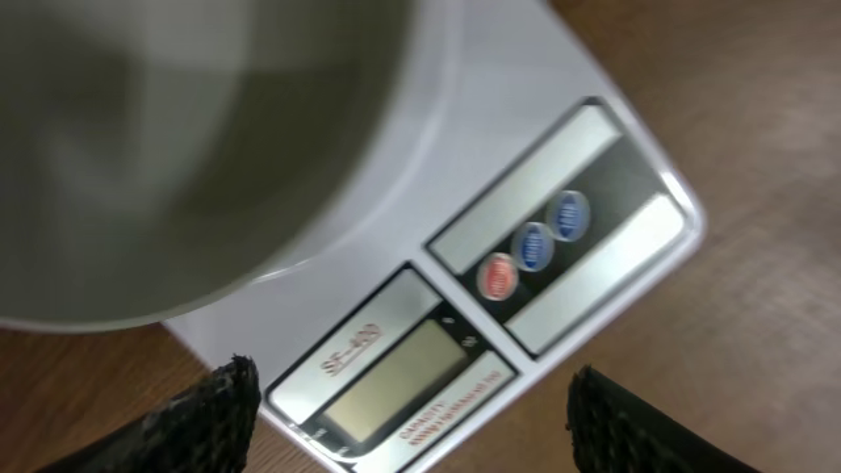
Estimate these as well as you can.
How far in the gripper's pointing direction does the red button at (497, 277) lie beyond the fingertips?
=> Approximately 4.6 centimeters.
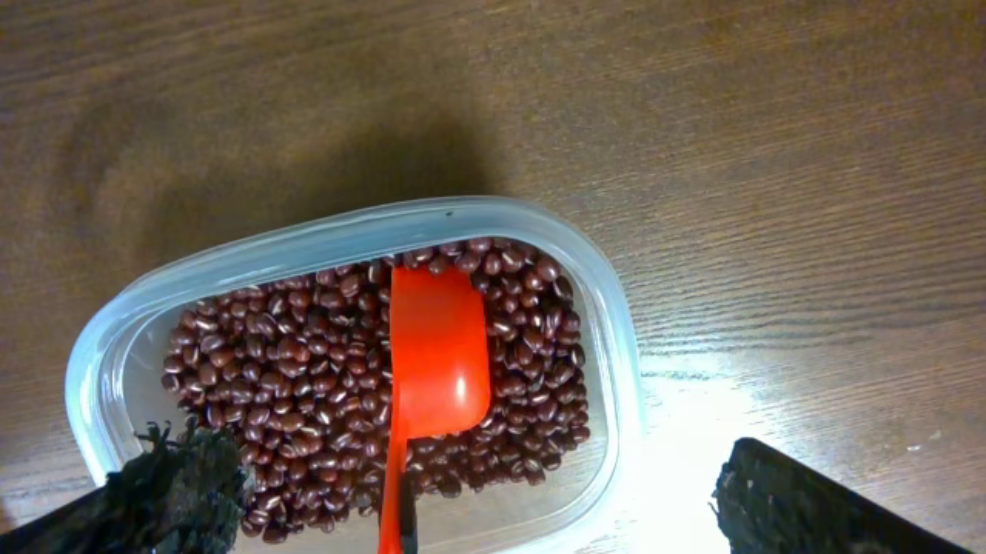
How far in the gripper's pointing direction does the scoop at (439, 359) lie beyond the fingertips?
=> Approximately 5.0 centimeters.
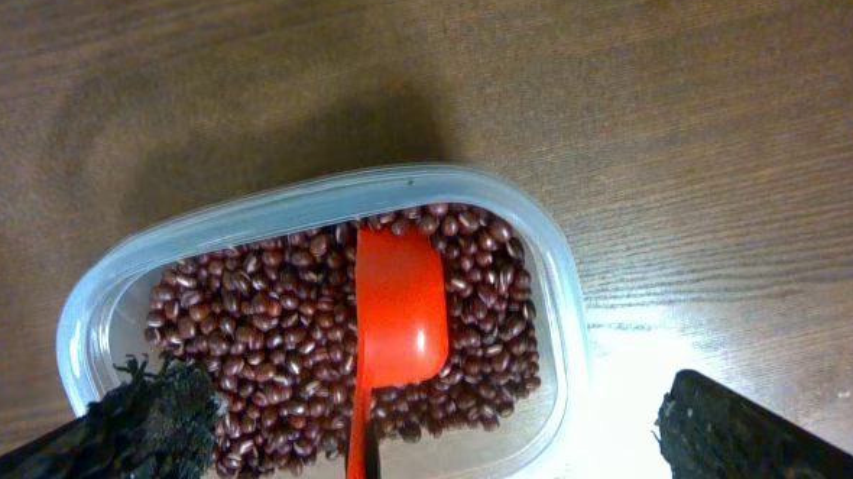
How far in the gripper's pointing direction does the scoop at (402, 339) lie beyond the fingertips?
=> Approximately 4.7 centimeters.
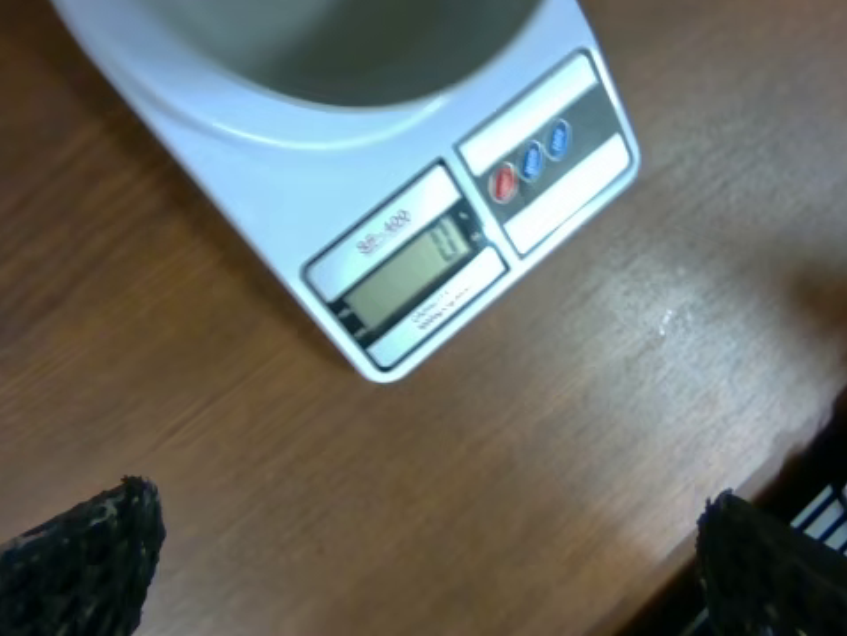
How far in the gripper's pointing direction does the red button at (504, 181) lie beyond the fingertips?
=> Approximately 15.7 centimeters.
